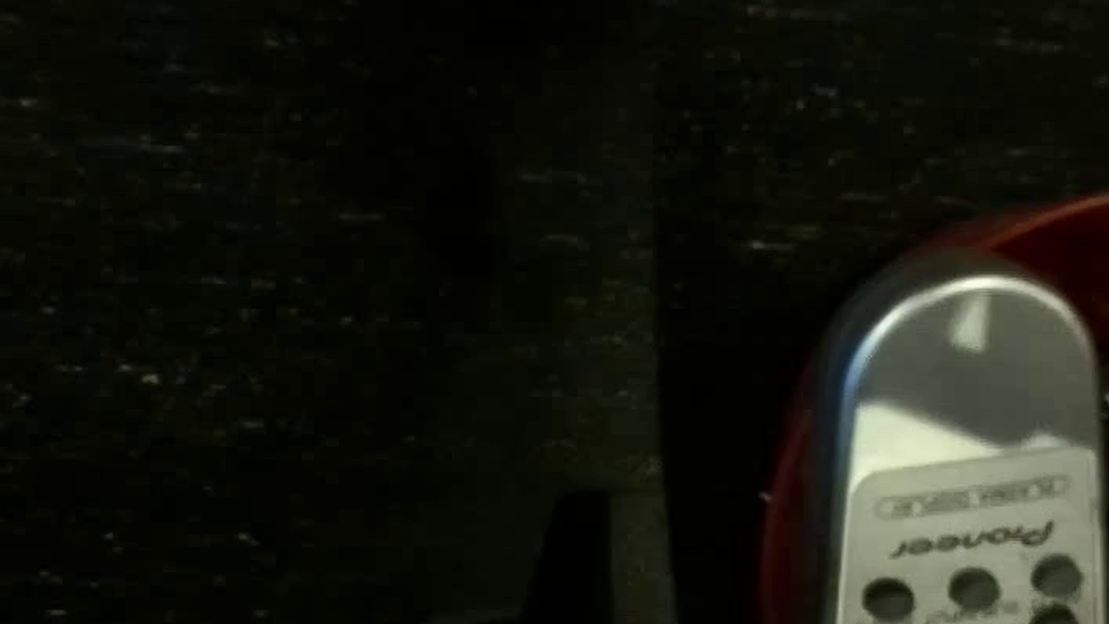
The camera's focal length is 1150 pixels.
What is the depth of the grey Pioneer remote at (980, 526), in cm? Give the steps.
True size ≈ 4.1 cm
Edges: (810, 526), (1101, 526)
Size in the image = 1101 - 810 = 291 px
Distance from the camera = focal length * true size / size in the image = 1150 * 4.1 / 291 = 16.2 cm
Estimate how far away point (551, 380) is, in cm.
21.5
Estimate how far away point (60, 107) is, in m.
0.189
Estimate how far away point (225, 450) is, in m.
0.213
